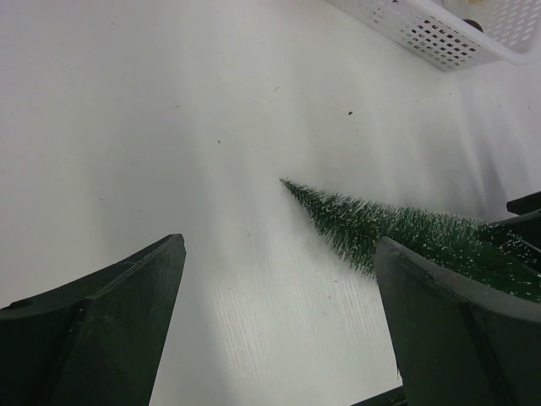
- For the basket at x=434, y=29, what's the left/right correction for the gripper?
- right: 17.6 centimeters
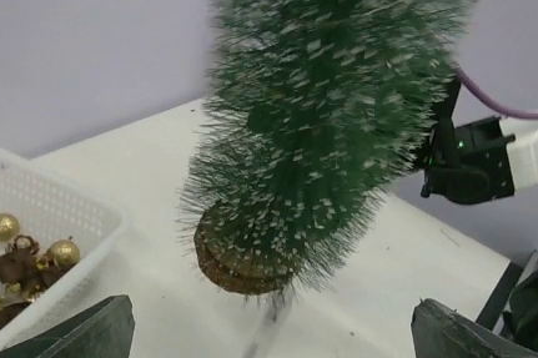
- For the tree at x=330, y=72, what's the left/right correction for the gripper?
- right: 2.5 centimeters
